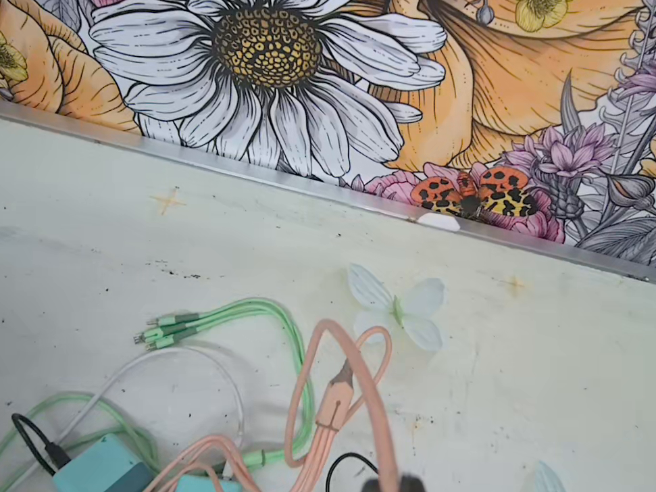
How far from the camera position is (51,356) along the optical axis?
1.261 ft

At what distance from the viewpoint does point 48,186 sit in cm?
47.8

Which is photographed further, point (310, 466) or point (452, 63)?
point (452, 63)

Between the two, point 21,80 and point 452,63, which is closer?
point 452,63

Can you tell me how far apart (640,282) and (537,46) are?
0.316 meters

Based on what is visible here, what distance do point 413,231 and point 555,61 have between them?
0.711 ft

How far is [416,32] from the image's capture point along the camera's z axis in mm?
404

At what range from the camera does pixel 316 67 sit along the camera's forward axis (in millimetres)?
452

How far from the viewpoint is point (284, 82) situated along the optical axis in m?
0.471

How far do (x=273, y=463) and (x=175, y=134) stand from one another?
0.362 m

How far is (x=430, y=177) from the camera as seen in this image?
0.524m

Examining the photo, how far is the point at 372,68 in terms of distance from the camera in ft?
1.437

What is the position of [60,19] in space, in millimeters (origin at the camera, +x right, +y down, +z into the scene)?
(-249, -202, 474)

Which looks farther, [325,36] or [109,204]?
[109,204]

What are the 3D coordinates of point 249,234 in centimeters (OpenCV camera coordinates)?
(-7.5, -1.0, 47.7)

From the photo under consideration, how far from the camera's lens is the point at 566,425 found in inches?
15.62

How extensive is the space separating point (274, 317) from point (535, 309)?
27.6cm

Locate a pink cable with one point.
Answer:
(386,447)
